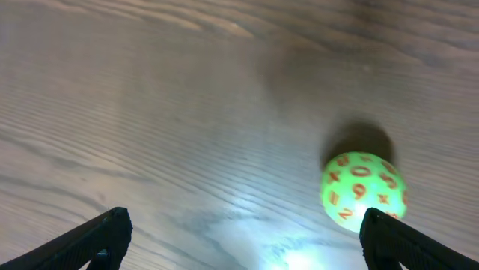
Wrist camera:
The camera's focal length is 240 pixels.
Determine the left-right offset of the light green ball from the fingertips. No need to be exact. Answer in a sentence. The lateral move that lines the hand up with the light green ball is 0.09 m right.
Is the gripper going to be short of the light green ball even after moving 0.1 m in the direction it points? No.
